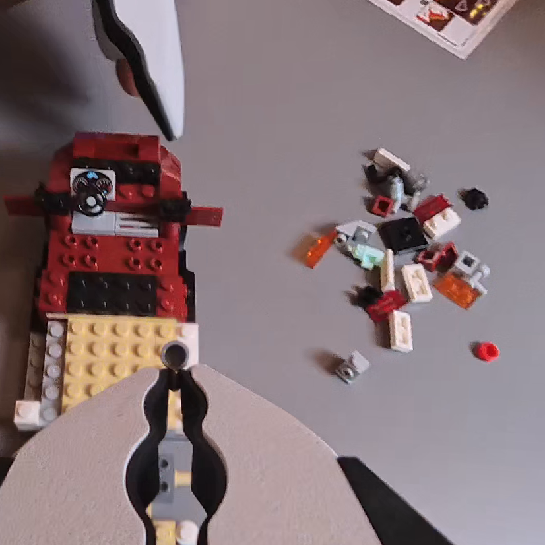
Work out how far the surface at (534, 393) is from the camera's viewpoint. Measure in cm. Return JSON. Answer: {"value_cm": 23.9}
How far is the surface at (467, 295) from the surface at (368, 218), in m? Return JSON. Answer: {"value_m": 0.055}
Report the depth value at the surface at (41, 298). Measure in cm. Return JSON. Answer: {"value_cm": 18.0}
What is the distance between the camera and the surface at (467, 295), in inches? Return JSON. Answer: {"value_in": 10.0}
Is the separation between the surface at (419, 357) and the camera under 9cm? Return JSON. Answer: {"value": false}
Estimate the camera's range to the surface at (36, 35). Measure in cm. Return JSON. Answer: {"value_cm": 28.3}
